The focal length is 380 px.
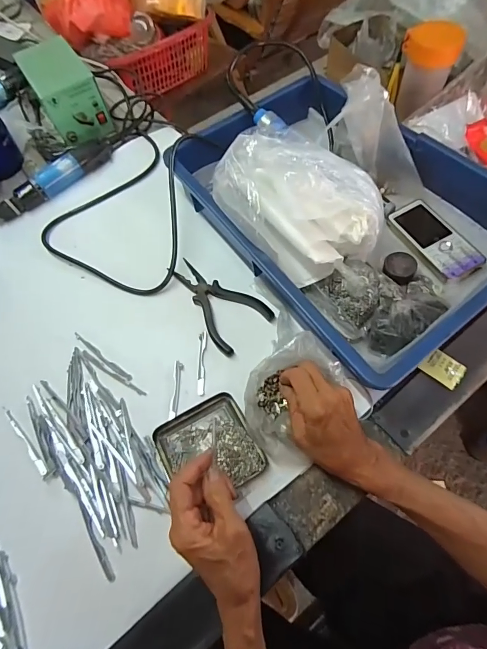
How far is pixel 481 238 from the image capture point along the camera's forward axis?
488 millimetres

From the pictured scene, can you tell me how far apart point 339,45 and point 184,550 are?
796 mm

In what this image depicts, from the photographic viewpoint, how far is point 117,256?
542 millimetres

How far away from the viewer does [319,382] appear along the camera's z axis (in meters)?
0.37

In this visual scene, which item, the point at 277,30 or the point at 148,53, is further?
the point at 277,30

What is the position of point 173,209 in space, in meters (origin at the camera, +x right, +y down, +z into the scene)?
(-0.095, -0.157, 0.515)

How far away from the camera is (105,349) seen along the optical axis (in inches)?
19.24

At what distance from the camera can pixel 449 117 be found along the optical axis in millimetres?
555

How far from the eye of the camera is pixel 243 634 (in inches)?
11.52

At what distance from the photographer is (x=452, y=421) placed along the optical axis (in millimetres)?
1058

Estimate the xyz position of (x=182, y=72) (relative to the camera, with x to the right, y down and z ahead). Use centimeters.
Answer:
(-14.4, -60.2, 90.2)

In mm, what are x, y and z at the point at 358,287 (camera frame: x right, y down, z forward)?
(131, -42, 434)

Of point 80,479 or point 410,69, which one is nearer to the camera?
point 80,479

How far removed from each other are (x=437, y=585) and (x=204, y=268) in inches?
17.46

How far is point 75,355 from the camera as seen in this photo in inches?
18.80

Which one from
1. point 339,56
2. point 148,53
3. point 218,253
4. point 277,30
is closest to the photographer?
point 218,253

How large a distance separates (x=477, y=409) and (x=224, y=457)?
3.050 ft

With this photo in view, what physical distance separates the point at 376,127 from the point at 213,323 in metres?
0.30

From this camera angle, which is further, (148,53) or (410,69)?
(148,53)

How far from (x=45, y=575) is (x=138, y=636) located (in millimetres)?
113

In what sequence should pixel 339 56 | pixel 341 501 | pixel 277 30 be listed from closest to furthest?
pixel 341 501 → pixel 339 56 → pixel 277 30

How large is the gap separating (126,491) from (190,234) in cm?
34.5

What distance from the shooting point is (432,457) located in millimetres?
1029
